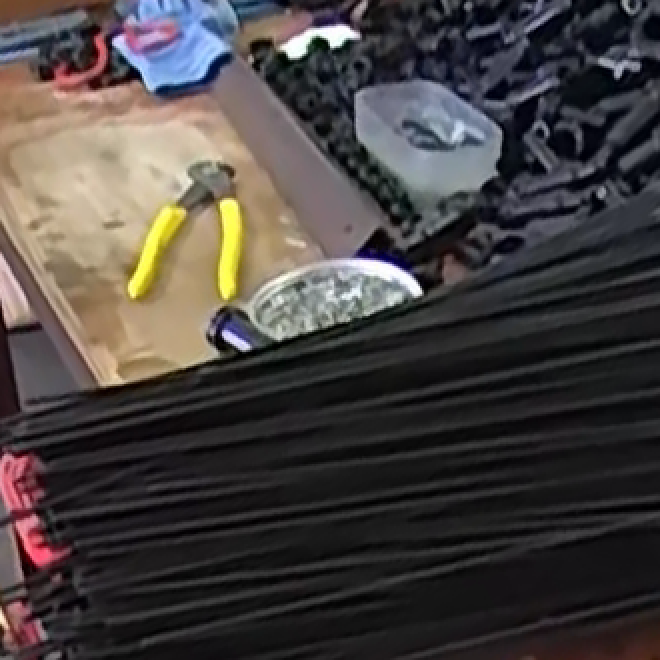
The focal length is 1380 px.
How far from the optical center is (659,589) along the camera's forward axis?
0.505m

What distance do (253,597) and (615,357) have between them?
164mm

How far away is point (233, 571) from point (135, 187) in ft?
1.596

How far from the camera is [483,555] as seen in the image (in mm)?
489

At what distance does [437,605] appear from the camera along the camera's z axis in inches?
19.04

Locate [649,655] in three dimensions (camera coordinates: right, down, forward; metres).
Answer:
(0.119, 0.122, 0.521)

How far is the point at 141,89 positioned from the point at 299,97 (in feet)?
0.407

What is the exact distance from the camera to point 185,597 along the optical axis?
0.478 metres

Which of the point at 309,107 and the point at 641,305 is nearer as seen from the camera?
the point at 641,305

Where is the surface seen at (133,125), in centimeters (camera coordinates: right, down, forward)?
(-14.1, -14.6, 99.3)

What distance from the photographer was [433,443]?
0.509 metres

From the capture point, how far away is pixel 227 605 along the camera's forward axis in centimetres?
47.8

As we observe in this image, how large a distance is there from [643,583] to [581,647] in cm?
3.6

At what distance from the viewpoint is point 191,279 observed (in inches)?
31.19

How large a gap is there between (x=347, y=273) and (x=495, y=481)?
0.278 m

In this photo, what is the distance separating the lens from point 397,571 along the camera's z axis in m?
0.484

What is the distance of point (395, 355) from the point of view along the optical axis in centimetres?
52.8

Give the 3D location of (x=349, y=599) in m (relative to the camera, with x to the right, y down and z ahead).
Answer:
(0.007, 0.094, 0.480)

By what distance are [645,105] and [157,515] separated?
1.527ft
